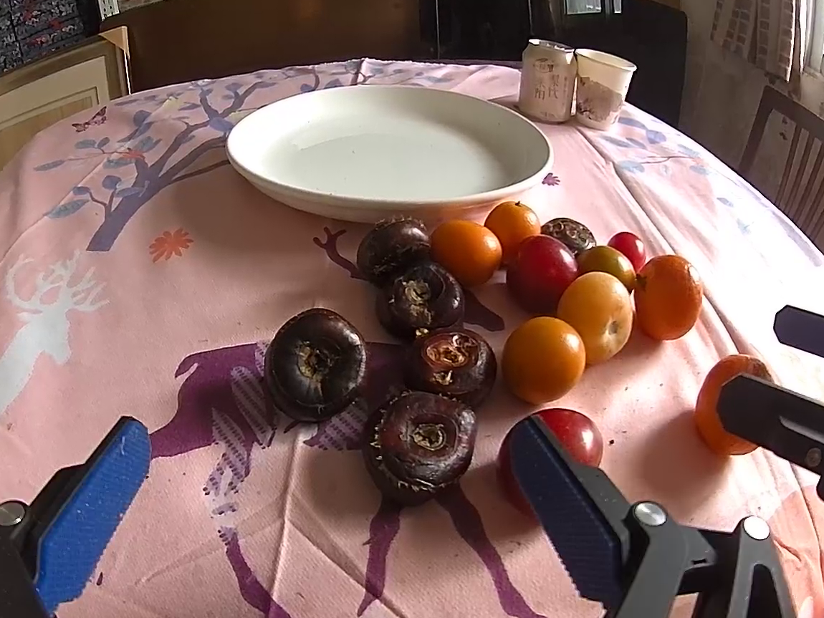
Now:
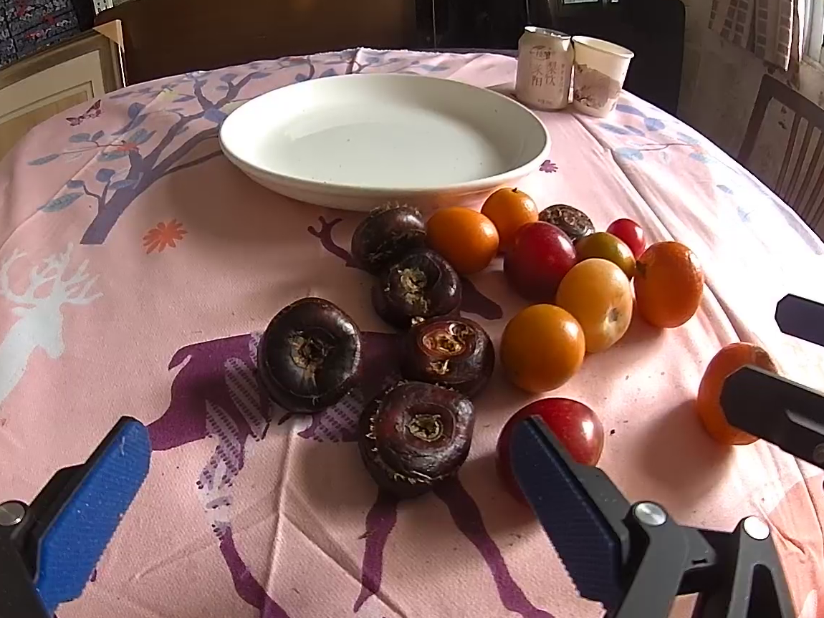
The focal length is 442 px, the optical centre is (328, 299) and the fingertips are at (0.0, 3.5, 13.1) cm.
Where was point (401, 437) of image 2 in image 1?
[405, 446]
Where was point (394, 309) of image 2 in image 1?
[398, 320]
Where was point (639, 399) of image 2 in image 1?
[638, 409]
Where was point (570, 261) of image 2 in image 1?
[572, 274]
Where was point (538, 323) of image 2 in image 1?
[539, 335]
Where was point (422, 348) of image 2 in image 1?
[426, 359]
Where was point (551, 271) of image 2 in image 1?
[553, 283]
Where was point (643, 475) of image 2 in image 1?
[642, 484]
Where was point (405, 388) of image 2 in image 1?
[409, 398]
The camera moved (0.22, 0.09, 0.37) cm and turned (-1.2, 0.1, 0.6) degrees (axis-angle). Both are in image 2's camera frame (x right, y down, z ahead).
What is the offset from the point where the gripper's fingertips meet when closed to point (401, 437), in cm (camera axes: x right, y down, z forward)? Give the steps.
In image 1: (405, 446)
Lens distortion: small
Corrected for the turn = (405, 446) rotated by (1.2, -0.1, -0.6) degrees = (405, 435)
Parallax in x = 405 − 401 = 4 px, too small to triangulate
Depth by eye ≈ 14.6 cm
Right of the camera ≈ 2.5 cm
Down from the camera ≈ 4.8 cm
From the fingertips = (right, down, depth) − fingertips = (2.5, 4.8, 14.6) − (0.0, 3.5, 13.1) = (2.5, 1.3, 1.5) cm
Would the fingertips close on that exact spot? maybe
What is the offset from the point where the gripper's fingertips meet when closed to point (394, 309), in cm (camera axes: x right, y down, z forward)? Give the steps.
In image 1: (398, 320)
Lens distortion: small
Corrected for the turn = (398, 320) rotated by (1.2, -0.1, -0.6) degrees = (397, 310)
Parallax in x = 397 − 394 = 3 px, too small to triangulate
Depth by eye ≈ 20.0 cm
Right of the camera = (x − centre x) × depth ÷ focal length = (394 − 328) × 20.0 ÷ 442 = 3.0 cm
Down from the camera = (y − centre y) × depth ÷ focal length = (309 − 299) × 20.0 ÷ 442 = 0.5 cm
From the fingertips = (right, down, depth) − fingertips = (3.0, 0.5, 20.0) − (0.0, 3.5, 13.1) = (3.0, -3.0, 6.9) cm
Would the fingertips close on that exact spot? no
